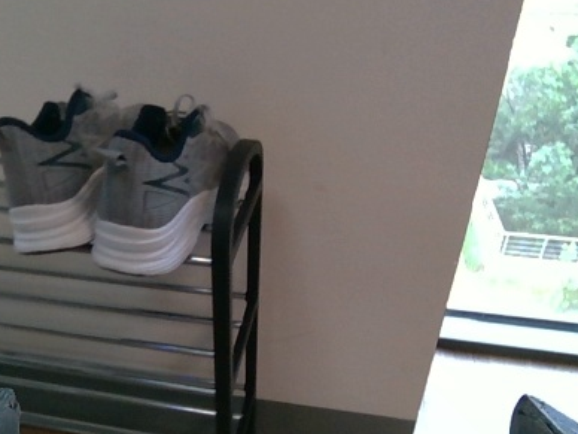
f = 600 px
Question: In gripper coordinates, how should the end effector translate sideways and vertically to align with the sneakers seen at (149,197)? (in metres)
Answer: It's 0.059m to the left and 0.102m down in the gripper's frame.

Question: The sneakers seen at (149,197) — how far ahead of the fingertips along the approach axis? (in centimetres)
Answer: 34.0cm along the approach axis.

